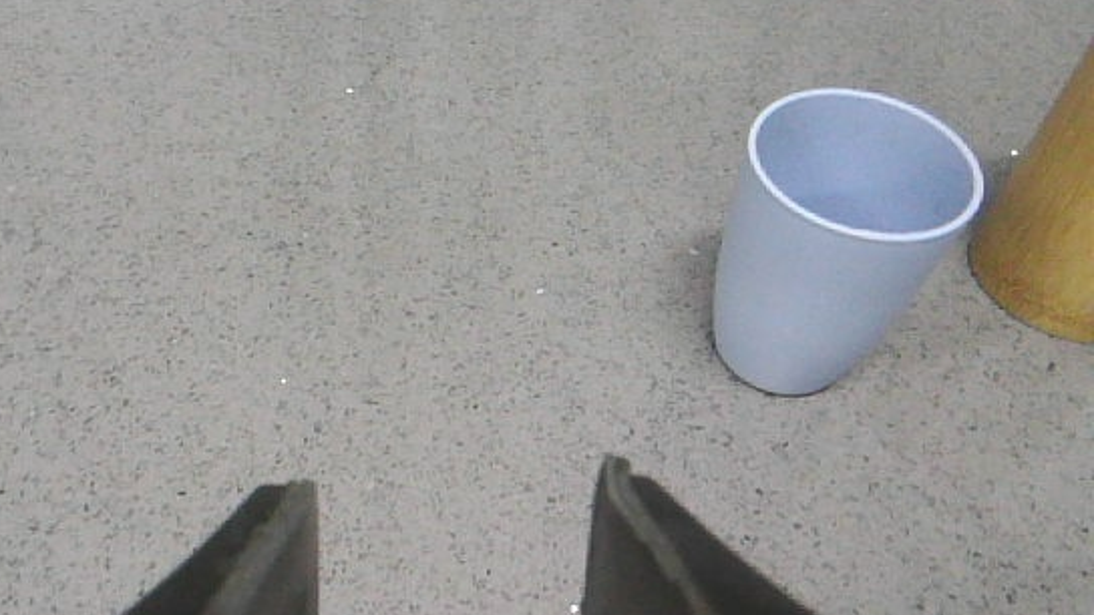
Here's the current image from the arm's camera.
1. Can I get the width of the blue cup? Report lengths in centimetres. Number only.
7.6
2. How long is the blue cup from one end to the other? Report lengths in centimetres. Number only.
11.7
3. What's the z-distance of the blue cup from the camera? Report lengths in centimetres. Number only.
31.5
